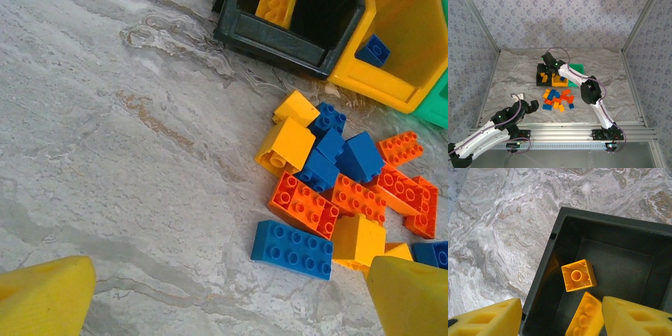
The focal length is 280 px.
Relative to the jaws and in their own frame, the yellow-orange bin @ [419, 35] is 21.6 cm to the right, 7.5 cm up and 28.1 cm forward.
